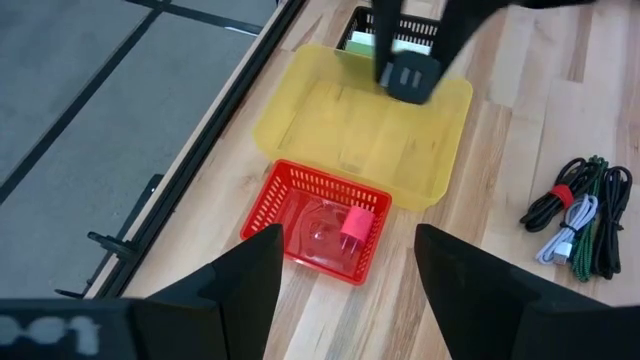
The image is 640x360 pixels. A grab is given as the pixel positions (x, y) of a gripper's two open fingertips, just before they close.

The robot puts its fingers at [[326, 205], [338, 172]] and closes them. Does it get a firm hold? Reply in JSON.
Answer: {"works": false, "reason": "blocked"}

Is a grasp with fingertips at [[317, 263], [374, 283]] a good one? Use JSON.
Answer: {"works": false, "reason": "off_balance"}

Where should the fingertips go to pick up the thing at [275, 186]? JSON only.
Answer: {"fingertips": [[342, 214], [387, 231]]}

